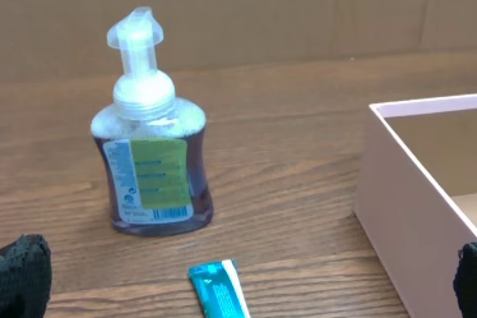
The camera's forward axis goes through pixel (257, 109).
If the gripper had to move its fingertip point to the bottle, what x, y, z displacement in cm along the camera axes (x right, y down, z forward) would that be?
[-7.2, -2.3, 18.4]
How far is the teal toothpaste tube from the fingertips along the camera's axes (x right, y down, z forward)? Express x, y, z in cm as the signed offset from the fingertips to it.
[-2.9, 8.0, 19.0]
